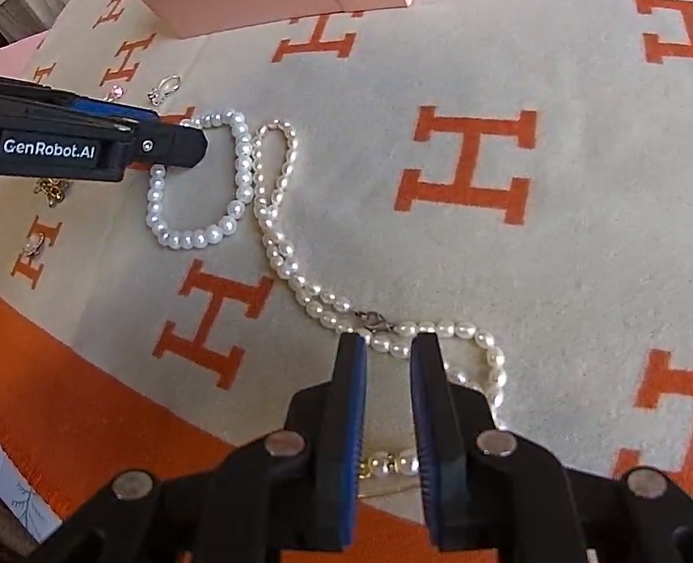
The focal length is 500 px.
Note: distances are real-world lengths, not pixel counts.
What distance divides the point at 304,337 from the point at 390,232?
0.05m

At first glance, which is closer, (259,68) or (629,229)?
(629,229)

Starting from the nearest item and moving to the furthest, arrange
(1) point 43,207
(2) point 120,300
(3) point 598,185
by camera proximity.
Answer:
(3) point 598,185
(2) point 120,300
(1) point 43,207

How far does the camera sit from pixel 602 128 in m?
0.14

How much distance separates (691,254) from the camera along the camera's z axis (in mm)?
120

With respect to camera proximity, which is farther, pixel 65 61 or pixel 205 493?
pixel 65 61

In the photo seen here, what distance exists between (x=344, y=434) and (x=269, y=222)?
117 mm

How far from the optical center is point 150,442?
0.18 m

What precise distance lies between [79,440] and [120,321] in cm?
6.2

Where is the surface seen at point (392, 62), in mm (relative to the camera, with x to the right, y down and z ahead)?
(19, -92, 194)

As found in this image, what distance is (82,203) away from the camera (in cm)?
26.4

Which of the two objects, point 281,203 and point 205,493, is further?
point 281,203

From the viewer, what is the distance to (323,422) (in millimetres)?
89

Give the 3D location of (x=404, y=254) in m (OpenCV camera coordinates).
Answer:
(0.019, -0.009, 0.163)

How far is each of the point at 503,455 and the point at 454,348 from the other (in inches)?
2.93

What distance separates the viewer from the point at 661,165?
5.19 inches

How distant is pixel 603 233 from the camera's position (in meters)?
0.14

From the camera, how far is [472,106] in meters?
0.17

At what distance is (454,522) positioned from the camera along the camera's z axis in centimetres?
6.5

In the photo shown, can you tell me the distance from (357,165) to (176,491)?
0.453 feet

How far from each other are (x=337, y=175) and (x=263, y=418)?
0.308 feet

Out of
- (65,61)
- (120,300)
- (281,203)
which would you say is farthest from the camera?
(65,61)

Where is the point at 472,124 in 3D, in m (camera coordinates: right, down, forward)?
(0.045, -0.056, 0.167)
